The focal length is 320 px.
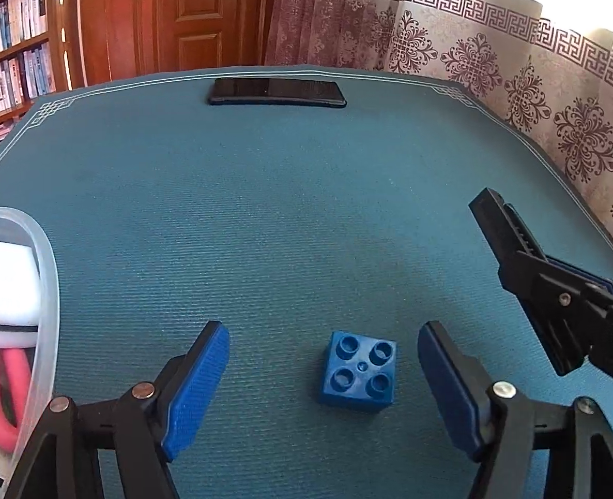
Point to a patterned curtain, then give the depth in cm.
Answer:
[536, 81], 32.5 cm

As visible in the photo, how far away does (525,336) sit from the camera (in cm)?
16.4

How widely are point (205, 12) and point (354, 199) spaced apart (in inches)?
46.26

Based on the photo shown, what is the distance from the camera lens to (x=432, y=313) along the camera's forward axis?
17.3 cm

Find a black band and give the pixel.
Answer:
(8, 328)

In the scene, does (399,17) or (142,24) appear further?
(142,24)

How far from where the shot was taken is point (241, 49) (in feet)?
3.51

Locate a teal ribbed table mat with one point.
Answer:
(278,210)

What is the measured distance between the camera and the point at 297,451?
11.9 cm

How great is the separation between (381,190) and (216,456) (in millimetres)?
215

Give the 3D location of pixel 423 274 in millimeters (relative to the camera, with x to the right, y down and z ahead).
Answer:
(74, 16, 192)

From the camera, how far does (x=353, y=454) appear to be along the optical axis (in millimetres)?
119

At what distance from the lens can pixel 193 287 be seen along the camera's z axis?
169mm

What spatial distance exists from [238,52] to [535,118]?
3.664ft

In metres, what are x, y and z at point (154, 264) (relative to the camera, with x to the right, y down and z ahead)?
(-0.091, 0.009, 0.175)

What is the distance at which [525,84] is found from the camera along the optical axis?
351mm

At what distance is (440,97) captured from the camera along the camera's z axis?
0.44 metres

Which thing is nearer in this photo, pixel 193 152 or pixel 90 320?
pixel 90 320

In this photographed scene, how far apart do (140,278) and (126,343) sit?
1.64 inches

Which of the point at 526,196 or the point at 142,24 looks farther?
the point at 142,24
